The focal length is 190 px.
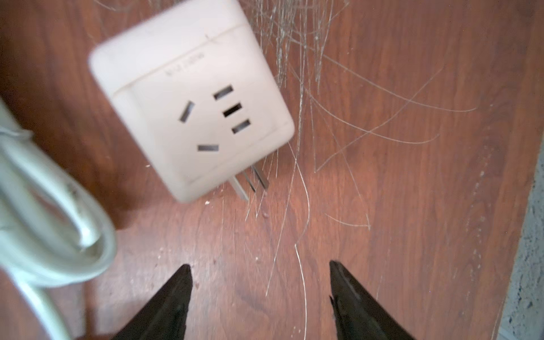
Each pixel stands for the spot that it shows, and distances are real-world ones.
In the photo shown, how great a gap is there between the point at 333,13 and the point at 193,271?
18.8 centimetres

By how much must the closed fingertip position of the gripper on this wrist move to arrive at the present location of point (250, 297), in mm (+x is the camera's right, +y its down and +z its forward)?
(-11, 44, 52)

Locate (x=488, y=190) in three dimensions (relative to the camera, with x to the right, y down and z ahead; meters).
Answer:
(0.222, 0.021, 0.188)

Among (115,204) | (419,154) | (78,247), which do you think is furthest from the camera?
(419,154)

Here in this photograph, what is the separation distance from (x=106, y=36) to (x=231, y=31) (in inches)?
3.12

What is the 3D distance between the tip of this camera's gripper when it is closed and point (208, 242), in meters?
0.05

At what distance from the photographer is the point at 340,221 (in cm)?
15.4

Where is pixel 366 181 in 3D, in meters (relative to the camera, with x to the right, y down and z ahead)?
(0.083, 0.010, 0.153)

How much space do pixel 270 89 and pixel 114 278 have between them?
0.14 m

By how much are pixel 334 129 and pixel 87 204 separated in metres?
0.15

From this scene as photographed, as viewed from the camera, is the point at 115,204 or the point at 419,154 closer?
the point at 115,204

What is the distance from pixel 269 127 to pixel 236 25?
1.45 inches

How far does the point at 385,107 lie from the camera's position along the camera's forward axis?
0.15m

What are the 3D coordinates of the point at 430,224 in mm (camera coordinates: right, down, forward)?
(156, 50, 178)

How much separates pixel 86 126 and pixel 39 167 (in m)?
0.03

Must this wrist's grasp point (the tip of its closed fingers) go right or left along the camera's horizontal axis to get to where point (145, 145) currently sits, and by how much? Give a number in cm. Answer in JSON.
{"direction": "left", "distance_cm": 4.4}

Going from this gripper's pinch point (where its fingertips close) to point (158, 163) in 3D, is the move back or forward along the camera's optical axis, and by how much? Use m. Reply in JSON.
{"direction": "back", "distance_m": 0.023}

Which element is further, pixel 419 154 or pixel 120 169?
pixel 419 154

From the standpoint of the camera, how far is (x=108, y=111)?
0.348 feet

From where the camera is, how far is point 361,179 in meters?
0.15

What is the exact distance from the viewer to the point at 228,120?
7.5 cm

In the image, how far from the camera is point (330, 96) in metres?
0.13

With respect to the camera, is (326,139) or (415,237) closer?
(326,139)

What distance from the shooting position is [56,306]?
110 mm

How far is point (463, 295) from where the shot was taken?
0.21 meters

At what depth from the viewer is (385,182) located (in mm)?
158

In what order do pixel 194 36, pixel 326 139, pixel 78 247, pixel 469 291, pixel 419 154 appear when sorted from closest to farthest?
pixel 194 36, pixel 78 247, pixel 326 139, pixel 419 154, pixel 469 291
